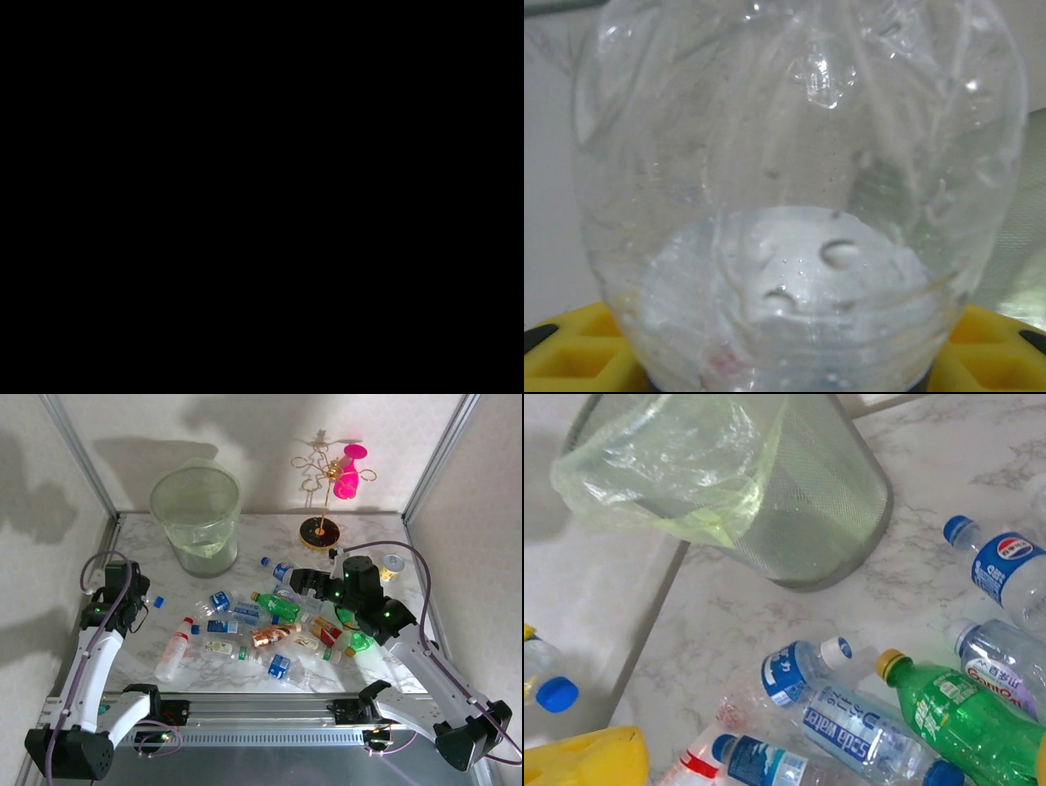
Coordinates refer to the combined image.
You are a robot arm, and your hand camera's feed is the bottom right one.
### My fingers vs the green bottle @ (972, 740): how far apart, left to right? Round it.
0.09m to the right to line up with the green bottle @ (972, 740).

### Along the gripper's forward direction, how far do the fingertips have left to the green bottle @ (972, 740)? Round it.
Still 0.14m.

